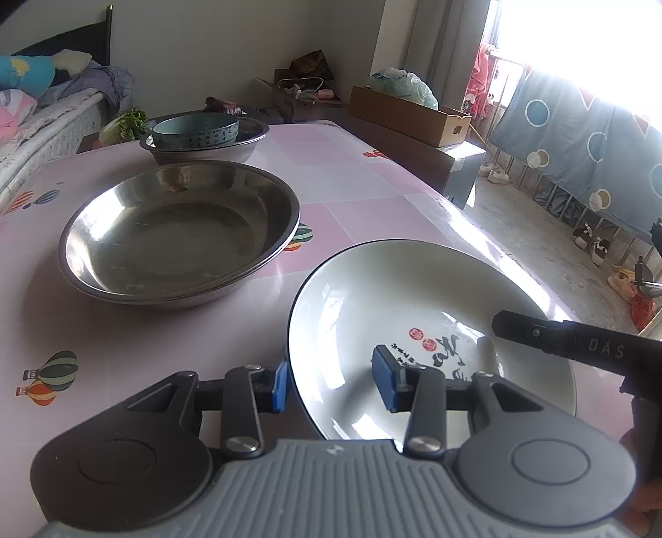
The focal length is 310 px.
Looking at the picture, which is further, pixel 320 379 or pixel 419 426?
pixel 320 379

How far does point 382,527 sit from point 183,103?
79.73 inches

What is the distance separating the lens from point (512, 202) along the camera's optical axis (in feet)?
6.018

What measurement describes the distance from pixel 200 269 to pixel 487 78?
283.2 centimetres

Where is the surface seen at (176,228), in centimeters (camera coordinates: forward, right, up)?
(24.4, -13.9, 4.7)

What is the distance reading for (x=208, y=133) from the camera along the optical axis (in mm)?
296

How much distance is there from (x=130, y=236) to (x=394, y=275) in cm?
22.2

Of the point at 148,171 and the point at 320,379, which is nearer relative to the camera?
the point at 320,379

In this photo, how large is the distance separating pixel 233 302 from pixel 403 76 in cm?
112.5

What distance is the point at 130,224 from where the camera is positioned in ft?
0.763

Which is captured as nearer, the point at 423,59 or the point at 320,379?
the point at 320,379

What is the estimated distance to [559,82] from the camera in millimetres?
1399

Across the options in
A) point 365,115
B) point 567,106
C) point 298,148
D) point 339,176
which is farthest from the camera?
point 567,106

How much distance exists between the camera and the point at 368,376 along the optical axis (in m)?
0.160

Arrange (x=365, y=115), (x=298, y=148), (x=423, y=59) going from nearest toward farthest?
(x=298, y=148)
(x=365, y=115)
(x=423, y=59)

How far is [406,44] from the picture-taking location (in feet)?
4.079

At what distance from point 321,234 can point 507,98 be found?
8.625 ft

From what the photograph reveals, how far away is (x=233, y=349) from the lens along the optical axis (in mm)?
172

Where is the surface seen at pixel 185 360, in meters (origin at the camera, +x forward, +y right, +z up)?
(0.160, -0.087, -0.046)

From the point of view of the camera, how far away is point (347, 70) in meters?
1.431

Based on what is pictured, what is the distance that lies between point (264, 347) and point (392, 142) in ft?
3.239

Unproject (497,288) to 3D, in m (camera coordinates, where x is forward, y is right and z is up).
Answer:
(0.198, 0.116, -0.005)

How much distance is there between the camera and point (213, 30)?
4.044ft
